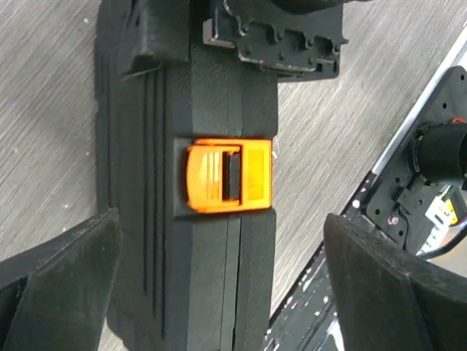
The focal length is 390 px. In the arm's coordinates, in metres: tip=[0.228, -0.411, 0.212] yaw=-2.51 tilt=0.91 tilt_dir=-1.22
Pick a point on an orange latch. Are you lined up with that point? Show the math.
Orange latch: pixel (228, 169)
Where the gripper would land if it went straight down: (191, 207)
Gap right in the picture ~ 0.019 m
Gap up in the picture ~ 0.019 m
Picture right, in the arm's axes = (cos(yaw), sin(yaw)) = (cos(-2.51), sin(-2.51)) = (-0.807, -0.590)
Picture up, in the arm's axes = (-sin(yaw), cos(yaw)) = (0.590, -0.807)
Move = gap right * picture right + gap up * picture up = 0.019 * (-0.807, -0.590) + 0.019 * (0.590, -0.807) = (-0.004, -0.027) m
Goal = tip + move = (0.228, -0.411) + (-0.004, -0.027) = (0.224, -0.438) m
Distance to move = sqrt((-0.004)**2 + (-0.027)**2) = 0.027 m
Lined up (within 0.02 m)? 0.027 >= 0.02, so no
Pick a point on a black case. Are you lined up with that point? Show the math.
Black case: pixel (192, 298)
Where the gripper would land if it went straight down: (191, 207)
Gap right in the picture ~ 0.002 m
Gap up in the picture ~ -0.046 m
Picture right, in the arm's axes = (cos(yaw), sin(yaw)) = (cos(-2.51), sin(-2.51)) = (-0.807, -0.590)
Picture up, in the arm's axes = (-sin(yaw), cos(yaw)) = (0.590, -0.807)
Move = gap right * picture right + gap up * picture up = 0.002 * (-0.807, -0.590) + (-0.046) * (0.590, -0.807) = (-0.029, 0.036) m
Goal = tip + move = (0.228, -0.411) + (-0.029, 0.036) = (0.199, -0.375) m
Distance to move = sqrt((-0.029)**2 + 0.036**2) = 0.046 m
Lined up (within 0.02 m)? 0.046 >= 0.02, so no
